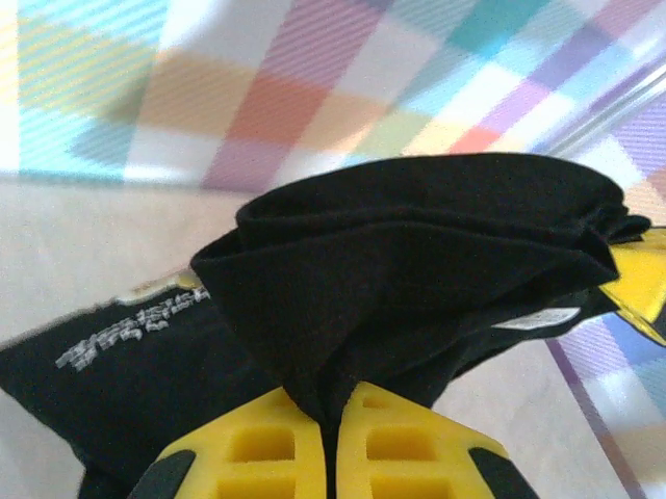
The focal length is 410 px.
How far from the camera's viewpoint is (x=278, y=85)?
0.392m

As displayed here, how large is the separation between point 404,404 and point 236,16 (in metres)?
0.330

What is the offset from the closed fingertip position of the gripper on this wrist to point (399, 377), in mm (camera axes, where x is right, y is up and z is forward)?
(16, 5, 3)

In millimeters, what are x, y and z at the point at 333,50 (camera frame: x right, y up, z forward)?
(6, 186, 377)

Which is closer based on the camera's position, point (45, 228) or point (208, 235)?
point (45, 228)

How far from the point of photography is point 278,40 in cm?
34.7

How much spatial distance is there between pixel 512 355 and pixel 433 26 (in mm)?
492

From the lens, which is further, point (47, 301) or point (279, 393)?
point (47, 301)

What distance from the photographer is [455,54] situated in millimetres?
437

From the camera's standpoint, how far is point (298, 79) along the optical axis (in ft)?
1.292

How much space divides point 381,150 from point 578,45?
0.270m

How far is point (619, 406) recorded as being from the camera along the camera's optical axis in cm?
68.9

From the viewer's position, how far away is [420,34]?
39.7 cm

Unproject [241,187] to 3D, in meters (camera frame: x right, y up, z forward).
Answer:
(-0.107, 0.079, 0.512)

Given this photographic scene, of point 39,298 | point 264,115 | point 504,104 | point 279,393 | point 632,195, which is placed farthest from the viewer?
point 632,195

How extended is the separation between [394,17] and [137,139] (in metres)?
0.265

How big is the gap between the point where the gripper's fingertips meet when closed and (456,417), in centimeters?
47.9

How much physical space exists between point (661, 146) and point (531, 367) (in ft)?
1.321

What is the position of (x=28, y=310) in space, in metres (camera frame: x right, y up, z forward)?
(-0.237, -0.047, 0.321)

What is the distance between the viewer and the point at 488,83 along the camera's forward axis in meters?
0.507

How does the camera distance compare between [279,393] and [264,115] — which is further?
[264,115]

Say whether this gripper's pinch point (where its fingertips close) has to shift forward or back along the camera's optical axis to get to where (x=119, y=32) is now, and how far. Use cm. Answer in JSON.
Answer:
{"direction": "forward", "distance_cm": 20.2}

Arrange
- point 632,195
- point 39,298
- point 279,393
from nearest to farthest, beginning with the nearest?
point 279,393 → point 39,298 → point 632,195

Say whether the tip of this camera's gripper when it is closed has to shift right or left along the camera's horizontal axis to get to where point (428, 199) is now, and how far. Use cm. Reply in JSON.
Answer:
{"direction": "right", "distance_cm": 2.3}

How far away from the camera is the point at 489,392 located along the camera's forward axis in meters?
0.566

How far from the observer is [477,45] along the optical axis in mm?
438

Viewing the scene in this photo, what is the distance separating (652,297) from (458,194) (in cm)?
15.0
